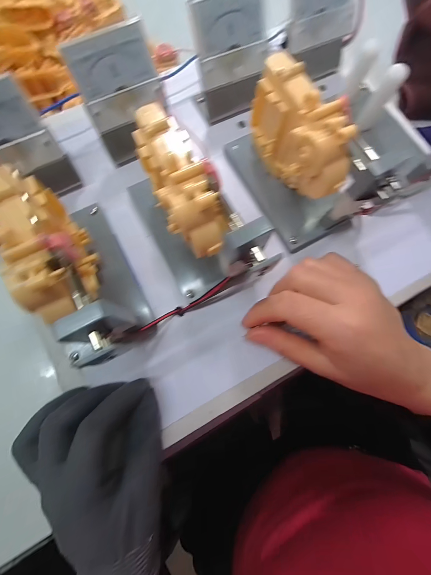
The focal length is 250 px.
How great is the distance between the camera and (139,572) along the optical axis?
0.520ft

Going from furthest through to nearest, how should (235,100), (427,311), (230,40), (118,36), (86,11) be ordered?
(427,311) → (86,11) → (235,100) → (230,40) → (118,36)

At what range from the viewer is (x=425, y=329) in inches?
30.43

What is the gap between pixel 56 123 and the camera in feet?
0.77

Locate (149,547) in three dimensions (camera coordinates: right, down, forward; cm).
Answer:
(-4.3, 16.7, 16.4)

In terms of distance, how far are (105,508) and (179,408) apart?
2.70 inches

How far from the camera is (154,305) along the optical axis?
0.21m

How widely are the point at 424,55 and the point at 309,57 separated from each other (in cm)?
23.9

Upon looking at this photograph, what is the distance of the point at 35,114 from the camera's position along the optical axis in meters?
0.19

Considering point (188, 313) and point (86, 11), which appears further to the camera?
point (86, 11)

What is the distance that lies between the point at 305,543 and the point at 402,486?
0.376 feet

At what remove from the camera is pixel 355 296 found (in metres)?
0.17

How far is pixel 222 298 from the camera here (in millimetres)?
218

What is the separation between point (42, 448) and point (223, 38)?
0.33 meters

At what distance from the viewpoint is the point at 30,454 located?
16.1 centimetres

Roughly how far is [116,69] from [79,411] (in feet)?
0.82

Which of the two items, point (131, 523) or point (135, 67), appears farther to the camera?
point (135, 67)

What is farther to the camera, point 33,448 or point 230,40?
point 230,40

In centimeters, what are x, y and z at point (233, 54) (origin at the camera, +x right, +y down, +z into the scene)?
(1.5, -20.3, 22.1)

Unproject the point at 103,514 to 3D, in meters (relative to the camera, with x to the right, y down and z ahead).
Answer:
(-0.066, 0.134, 0.151)

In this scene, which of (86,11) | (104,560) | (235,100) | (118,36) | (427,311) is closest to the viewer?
(104,560)

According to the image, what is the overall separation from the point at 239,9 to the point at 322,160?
0.15m

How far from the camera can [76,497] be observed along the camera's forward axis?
0.15 meters
